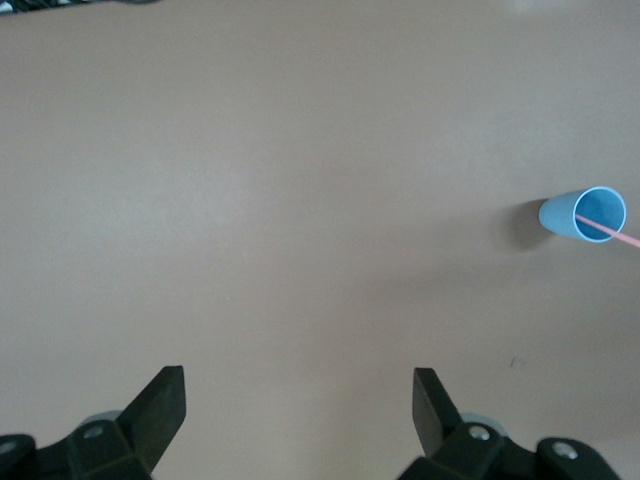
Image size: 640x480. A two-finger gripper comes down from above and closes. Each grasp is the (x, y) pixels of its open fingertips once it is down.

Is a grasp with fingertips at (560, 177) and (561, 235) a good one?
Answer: No

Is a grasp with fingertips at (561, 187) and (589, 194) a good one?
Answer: Yes

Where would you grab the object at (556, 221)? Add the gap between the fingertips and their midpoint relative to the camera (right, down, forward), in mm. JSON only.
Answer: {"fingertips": [[561, 242], [576, 184]], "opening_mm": 87, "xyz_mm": [360, -46, 564]}

